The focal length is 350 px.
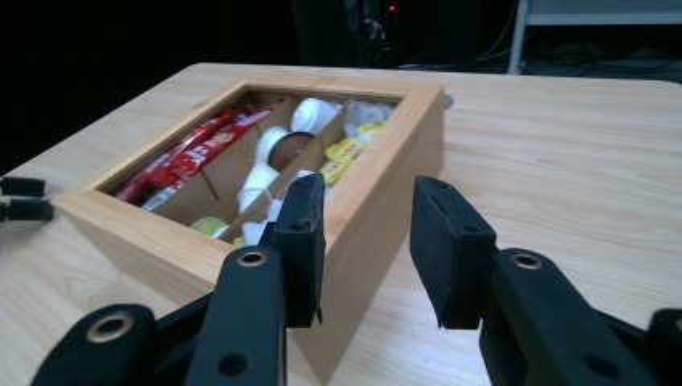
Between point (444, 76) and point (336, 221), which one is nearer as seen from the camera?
point (336, 221)

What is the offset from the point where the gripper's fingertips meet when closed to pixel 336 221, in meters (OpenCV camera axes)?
(-0.011, 0.009, 0.080)

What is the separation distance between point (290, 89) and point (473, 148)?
0.196 m

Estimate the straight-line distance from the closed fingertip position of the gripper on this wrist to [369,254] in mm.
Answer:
122

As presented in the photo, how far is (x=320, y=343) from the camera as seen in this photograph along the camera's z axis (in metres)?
0.196

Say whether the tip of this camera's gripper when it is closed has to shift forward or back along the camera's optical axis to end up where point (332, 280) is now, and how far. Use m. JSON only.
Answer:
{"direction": "forward", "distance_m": 0.079}

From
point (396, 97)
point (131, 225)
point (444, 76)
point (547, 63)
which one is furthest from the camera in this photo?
point (547, 63)

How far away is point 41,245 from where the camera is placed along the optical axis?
372mm

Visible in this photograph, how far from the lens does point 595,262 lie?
241 mm

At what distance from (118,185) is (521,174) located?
34.8 centimetres

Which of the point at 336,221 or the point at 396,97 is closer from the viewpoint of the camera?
the point at 336,221

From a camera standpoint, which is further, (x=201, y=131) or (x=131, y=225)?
(x=201, y=131)

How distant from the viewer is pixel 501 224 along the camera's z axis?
0.281 metres

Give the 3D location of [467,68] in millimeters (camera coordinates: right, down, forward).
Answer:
(618, -606, 1698)

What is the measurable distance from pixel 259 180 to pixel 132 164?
0.107 meters

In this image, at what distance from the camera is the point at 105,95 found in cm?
95.4

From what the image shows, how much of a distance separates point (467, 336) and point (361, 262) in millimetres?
82

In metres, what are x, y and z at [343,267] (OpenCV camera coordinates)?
(0.002, 0.043, 0.200)

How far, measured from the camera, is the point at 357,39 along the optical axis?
1.757 meters

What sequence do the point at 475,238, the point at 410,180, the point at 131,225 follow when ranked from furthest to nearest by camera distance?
the point at 410,180 > the point at 131,225 > the point at 475,238

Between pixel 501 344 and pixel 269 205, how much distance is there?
0.197 m

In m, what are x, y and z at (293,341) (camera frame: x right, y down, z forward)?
(-0.023, 0.074, 0.174)

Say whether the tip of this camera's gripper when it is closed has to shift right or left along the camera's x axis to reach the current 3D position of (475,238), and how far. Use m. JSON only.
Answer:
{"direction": "right", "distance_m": 0.019}

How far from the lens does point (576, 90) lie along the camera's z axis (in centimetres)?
40.1

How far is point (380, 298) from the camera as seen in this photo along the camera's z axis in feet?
0.827

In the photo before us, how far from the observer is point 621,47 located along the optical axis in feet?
5.732

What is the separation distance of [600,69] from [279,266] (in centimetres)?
208.5
